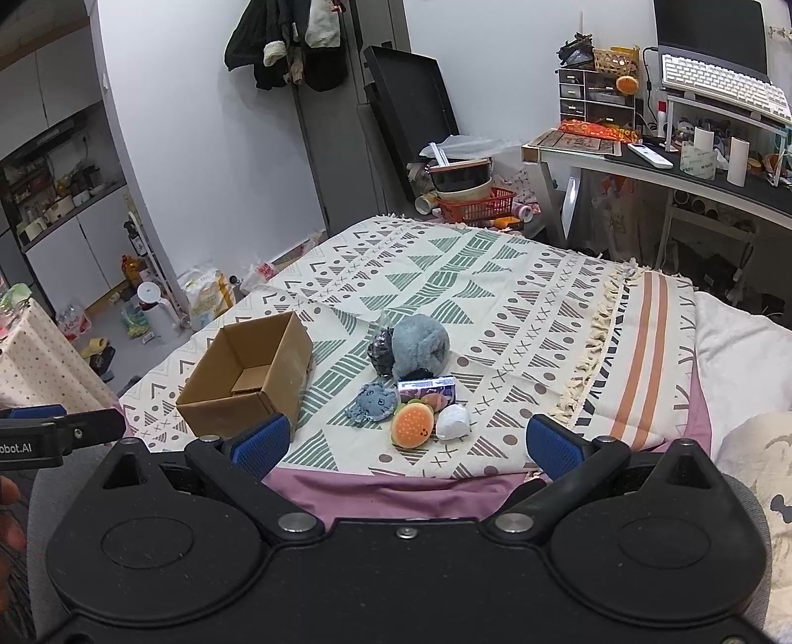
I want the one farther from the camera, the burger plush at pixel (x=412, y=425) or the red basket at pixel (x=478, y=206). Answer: The red basket
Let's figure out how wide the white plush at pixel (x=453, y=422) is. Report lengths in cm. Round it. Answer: 4 cm
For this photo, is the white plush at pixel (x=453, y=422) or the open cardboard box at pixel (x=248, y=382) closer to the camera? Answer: The white plush
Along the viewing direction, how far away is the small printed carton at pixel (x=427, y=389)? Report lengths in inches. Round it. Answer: 18 in
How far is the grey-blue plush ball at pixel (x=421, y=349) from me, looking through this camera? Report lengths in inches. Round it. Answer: 19 in
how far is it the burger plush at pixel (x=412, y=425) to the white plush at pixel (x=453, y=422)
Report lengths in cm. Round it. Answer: 5 cm
